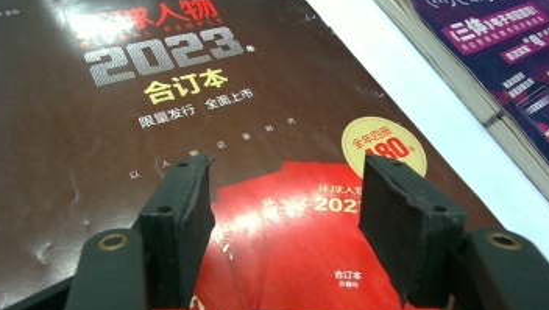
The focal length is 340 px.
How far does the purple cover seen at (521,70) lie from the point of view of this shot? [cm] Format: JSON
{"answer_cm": 23.1}
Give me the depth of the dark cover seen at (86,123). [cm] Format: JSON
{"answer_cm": 14.0}
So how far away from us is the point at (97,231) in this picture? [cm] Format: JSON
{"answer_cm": 11.9}
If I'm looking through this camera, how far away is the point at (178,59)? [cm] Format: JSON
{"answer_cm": 17.2}
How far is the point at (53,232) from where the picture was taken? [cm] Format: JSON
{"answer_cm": 11.5}
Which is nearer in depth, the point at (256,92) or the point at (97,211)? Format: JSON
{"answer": "point at (97,211)"}
